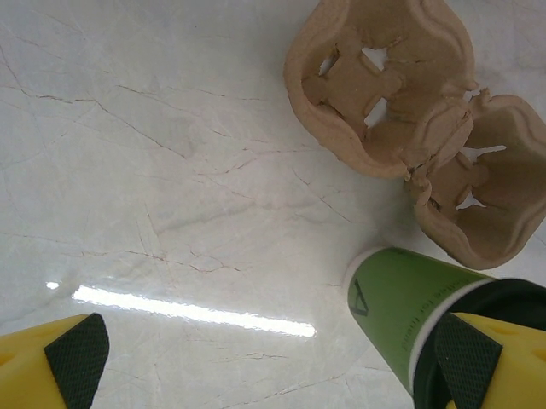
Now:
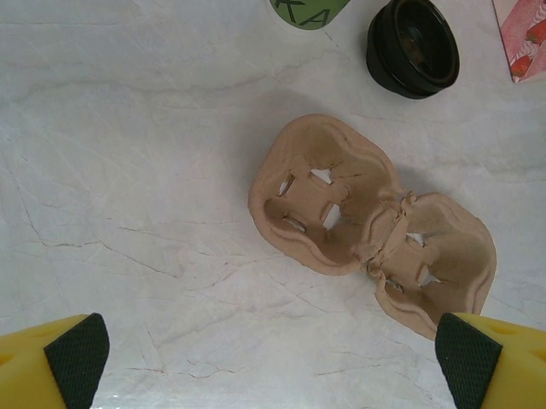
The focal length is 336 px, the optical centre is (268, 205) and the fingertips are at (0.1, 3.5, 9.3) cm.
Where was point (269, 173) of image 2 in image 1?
[316, 32]
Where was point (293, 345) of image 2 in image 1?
[307, 251]
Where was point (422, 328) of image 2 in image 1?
[459, 251]
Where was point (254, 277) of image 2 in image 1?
[275, 170]
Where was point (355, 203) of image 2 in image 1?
[409, 97]
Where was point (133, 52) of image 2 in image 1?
out of view
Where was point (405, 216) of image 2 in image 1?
[472, 118]
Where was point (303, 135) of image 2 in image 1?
out of view
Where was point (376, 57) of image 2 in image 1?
out of view
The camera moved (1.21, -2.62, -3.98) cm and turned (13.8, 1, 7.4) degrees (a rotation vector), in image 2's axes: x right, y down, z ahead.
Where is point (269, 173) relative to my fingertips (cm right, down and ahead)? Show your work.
In image 1: (316, 32)
Lens distortion: small
Without the rotation = (316, 32) rotated by (-13.8, -1, -7.4) degrees = (290, 121)
Shift in y = 121 − 173 = -52 px
Pixels from centre = 121 − 205 = -84 px
Depth = (focal length × move down − pixels from centre × move ahead) ÷ shift = (336 × (-2.62) − (-84) × (-3.98)) ÷ (-52) = (-880.32 − 334.32) ÷ (-52) = -1214.64 ÷ (-52) = 23.4 cm
Right of the camera = (x − centre x) × depth ÷ focal length = (269 − 268) × 23.4 ÷ 336 = 0.1 cm
Down from the camera = (y − centre y) × depth ÷ focal length = (173 − 205) × 23.4 ÷ 336 = -2.2 cm
From the fingertips = (right, down, depth) − fingertips = (0.1, -2.2, 23.4) − (0.1, 3.5, 9.3) = (0.0, -5.7, 14.1) cm
Between the fingers? no
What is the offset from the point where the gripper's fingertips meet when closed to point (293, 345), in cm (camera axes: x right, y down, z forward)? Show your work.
In image 1: (307, 251)
Lens distortion: small
Without the rotation = (307, 251) rotated by (-13.8, -1, -7.4) degrees = (315, 332)
Shift in x = 315 − 293 = 22 px
Pixels from centre = 315 − 268 = 47 px
Depth = (focal length × move right − pixels from centre × move ahead) ÷ shift = (336 × 1.21 − 47 × (-3.98)) ÷ 22 = (406.56 − (-187.06)) ÷ 22 = 593.62 ÷ 22 = 27.0 cm
Right of the camera = (x − centre x) × depth ÷ focal length = (293 − 268) × 27.0 ÷ 336 = 2.0 cm
Down from the camera = (y − centre y) × depth ÷ focal length = (345 − 205) × 27.0 ÷ 336 = 11.2 cm
From the fingertips = (right, down, depth) − fingertips = (2.0, 11.2, 27.0) − (0.1, 3.5, 9.3) = (1.9, 7.7, 17.7) cm
Between the fingers? no
